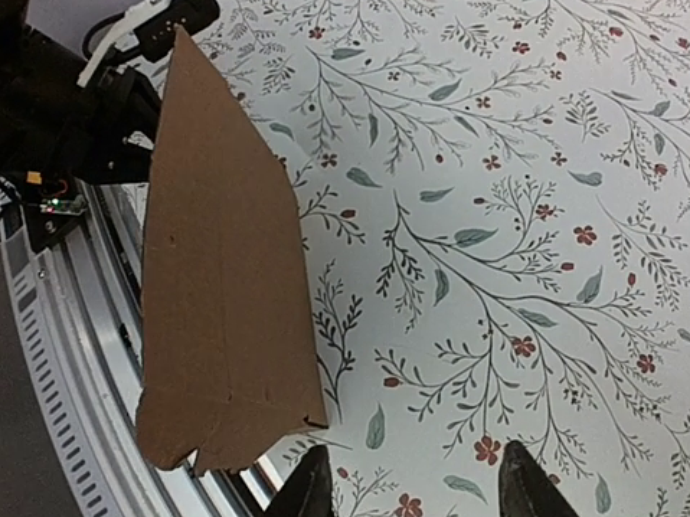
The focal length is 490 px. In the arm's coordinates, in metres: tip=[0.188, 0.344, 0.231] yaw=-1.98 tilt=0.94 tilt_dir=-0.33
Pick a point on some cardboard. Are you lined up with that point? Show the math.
Cardboard: at (231, 376)
Going straight down, the gripper lands at: (451, 459)
Gap right in the picture ≈ -0.093 m
Gap up in the picture ≈ 0.035 m
Picture right, in the arm's axes = (cos(yaw), sin(yaw)) = (cos(-1.98), sin(-1.98)) = (-0.398, -0.917)
Picture up, in the arm's axes = (-sin(yaw), cos(yaw)) = (0.917, -0.398)
Move = gap right × picture right + gap up × picture up = -0.093 × (-0.398, -0.917) + 0.035 × (0.917, -0.398) = (0.069, 0.071) m
Target = tip + move = (0.188, 0.344) + (0.069, 0.071) = (0.257, 0.415) m
Length of the move = √(0.069² + 0.071²) = 0.099 m
Lined up (within 0.02 m)? 0.099 ≥ 0.02, so no
